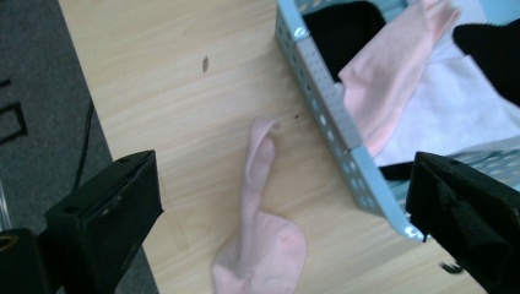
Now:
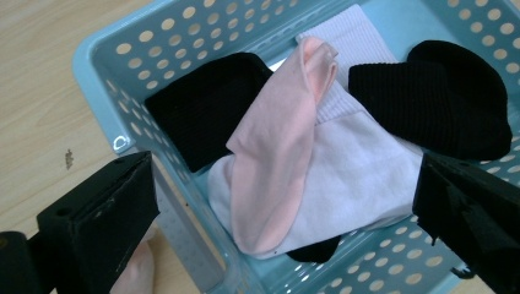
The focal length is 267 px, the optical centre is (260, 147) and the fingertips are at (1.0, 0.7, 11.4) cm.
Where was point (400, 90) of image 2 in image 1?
[502, 48]
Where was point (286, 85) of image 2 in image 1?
[407, 26]
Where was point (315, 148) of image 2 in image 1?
[418, 85]
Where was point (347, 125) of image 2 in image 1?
[452, 68]
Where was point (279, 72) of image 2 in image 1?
[400, 17]
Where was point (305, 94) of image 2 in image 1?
[426, 33]
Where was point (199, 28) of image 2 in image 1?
out of view
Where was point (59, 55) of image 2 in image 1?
out of view
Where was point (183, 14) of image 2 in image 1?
out of view
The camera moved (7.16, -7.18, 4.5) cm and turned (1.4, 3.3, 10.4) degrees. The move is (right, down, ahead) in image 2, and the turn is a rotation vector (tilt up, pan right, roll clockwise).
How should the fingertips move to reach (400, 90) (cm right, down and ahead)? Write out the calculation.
In image 1: (502, 48)
Lens distortion: small
With the camera's turn undone = (502, 48) rotated by (-1.4, -3.3, -10.4) degrees = (454, 21)
Shift in y = 21 - 90 = -69 px
Pixels from centre = 21 - 147 = -126 px
Depth = (focal length * move down - pixels from centre * move ahead) / shift = (267 * (-7.18) - (-126) * 4.5) / (-69) = (-1917.06 - (-567)) / (-69) = -1350.06 / (-69) = 19.6 cm
Right of the camera = (x - centre x) * depth / focal length = (400 - 260) * 19.6 / 267 = 10.3 cm
Down from the camera = (y - centre y) * depth / focal length = (90 - 147) * 19.6 / 267 = -4.2 cm
Offset = (right, down, depth) - fingertips = (10.3, -4.2, 19.6) - (1.0, 0.7, 11.4) = (9.3, -4.9, 8.2) cm
If I closed now, would that point be between the fingertips? no
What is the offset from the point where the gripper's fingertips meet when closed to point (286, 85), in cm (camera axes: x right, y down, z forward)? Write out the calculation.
In image 1: (407, 26)
Lens distortion: small
With the camera's turn undone = (407, 26) rotated by (-1.4, -3.3, -10.4) degrees = (364, 15)
Shift in x = 364 - 286 = 78 px
Pixels from centre = 364 - 260 = 104 px
Depth = (focal length * move right - pixels from centre * move ahead) / shift = (267 * 7.16 - 104 * 4.5) / 78 = (1911.72 - 468) / 78 = 1443.72 / 78 = 18.5 cm
Right of the camera = (x - centre x) * depth / focal length = (286 - 260) * 18.5 / 267 = 1.8 cm
Down from the camera = (y - centre y) * depth / focal length = (85 - 147) * 18.5 / 267 = -4.3 cm
Offset = (right, down, depth) - fingertips = (1.8, -4.3, 18.5) - (1.0, 0.7, 11.4) = (0.8, -5.0, 7.1) cm
If I closed now, would that point be between the fingertips? no
